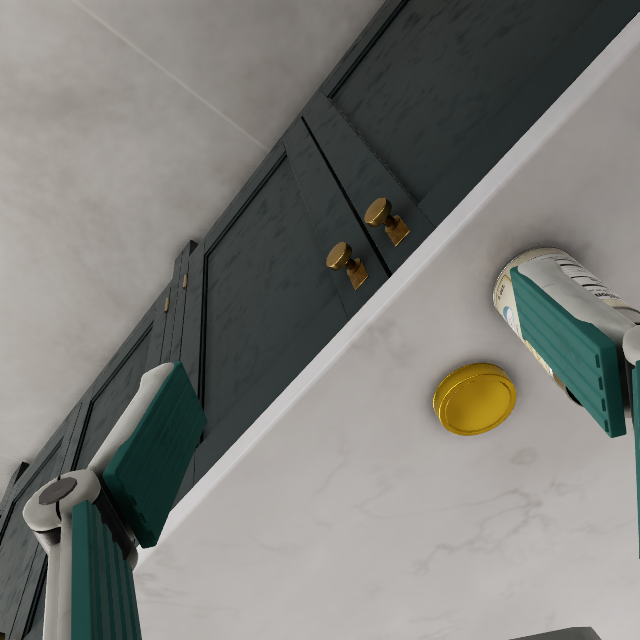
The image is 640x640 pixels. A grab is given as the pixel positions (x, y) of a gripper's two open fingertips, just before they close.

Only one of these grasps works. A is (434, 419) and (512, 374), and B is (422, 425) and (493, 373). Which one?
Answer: A

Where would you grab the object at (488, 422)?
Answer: [[433, 418], [513, 375]]

